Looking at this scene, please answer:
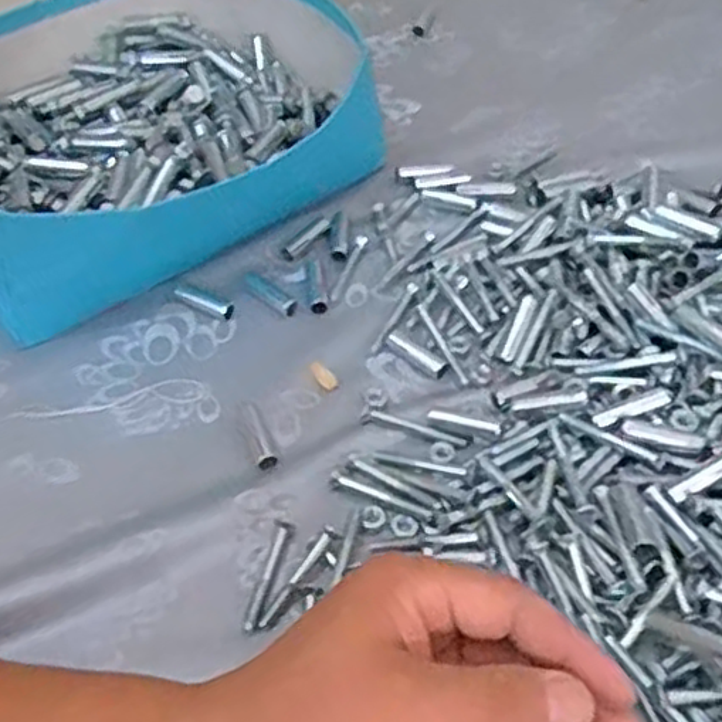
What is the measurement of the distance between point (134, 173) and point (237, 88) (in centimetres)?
12.9

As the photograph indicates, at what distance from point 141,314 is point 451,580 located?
30.1 cm

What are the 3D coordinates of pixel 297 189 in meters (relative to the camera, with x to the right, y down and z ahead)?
(-0.041, -0.110, 0.558)

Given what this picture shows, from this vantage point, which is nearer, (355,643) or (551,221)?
(355,643)

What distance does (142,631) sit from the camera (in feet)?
1.313

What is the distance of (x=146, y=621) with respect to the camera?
0.402 metres

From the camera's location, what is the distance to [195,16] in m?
0.664

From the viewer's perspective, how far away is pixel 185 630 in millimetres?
402

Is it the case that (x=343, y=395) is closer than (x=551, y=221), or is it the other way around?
(x=343, y=395)

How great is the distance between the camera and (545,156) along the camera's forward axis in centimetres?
62.3

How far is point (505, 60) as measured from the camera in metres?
0.713

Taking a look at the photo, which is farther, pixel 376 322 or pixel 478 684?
pixel 376 322

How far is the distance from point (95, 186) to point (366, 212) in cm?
17.4

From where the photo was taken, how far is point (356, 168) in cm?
59.5

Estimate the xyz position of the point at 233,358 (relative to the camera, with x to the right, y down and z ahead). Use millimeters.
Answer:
(-75, -2, 510)

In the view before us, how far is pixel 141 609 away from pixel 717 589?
0.841 feet

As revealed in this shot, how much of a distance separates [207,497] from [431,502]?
0.112 m

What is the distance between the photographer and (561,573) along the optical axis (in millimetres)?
400

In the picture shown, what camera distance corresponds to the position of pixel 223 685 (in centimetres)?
29.3

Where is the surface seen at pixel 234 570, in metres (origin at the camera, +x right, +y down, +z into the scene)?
(-0.060, 0.100, 0.417)

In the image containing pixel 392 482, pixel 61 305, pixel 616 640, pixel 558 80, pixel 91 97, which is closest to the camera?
pixel 616 640

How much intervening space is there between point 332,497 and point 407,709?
0.585 feet

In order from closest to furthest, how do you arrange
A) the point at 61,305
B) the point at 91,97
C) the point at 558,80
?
the point at 61,305 < the point at 91,97 < the point at 558,80
